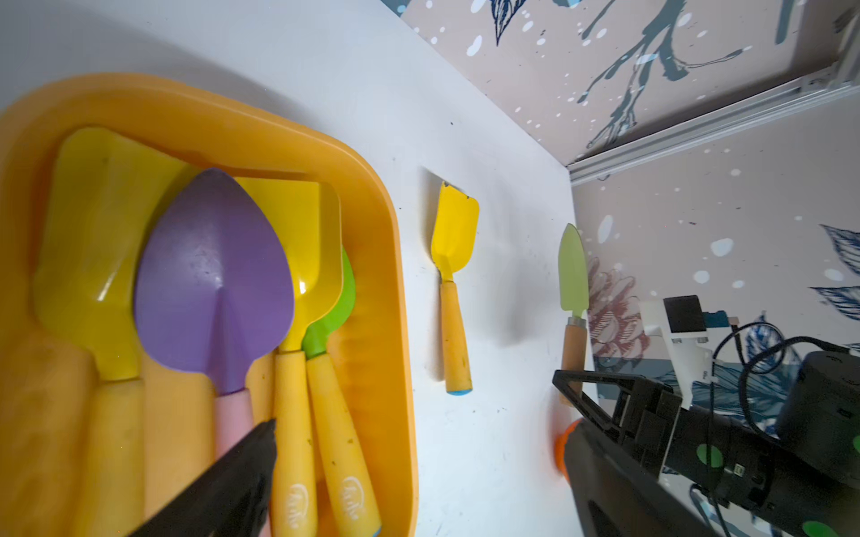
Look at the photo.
With two side-by-side cameras at this spot, which would have the bigger pixel offset between views: the yellow shovel near (455, 230) or the purple shovel near (213, 293)?
the purple shovel
If columns are counted from the image's right edge, is the purple shovel near (213, 293)'s column number minus the yellow shovel near (455, 230)'s negative or positive?
positive
Which direction, left or right, would you tug the purple shovel near (213, 293) to get it farther from the middle of the image?
left
Towing the purple shovel near (213, 293) and the yellow shovel near (455, 230) away from the lens together, is the yellow shovel near (455, 230) the trailing one?
no
